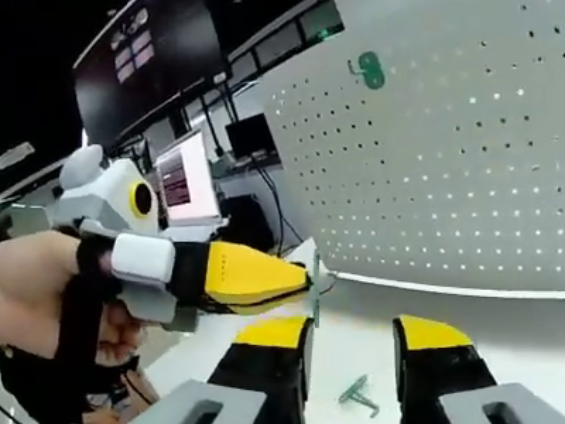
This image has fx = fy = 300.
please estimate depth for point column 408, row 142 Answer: About 30.8 centimeters.
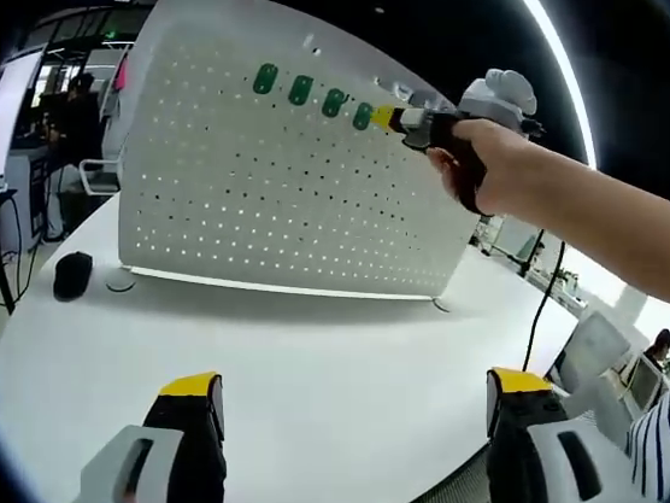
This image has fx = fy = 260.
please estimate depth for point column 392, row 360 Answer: About 36.1 centimeters.
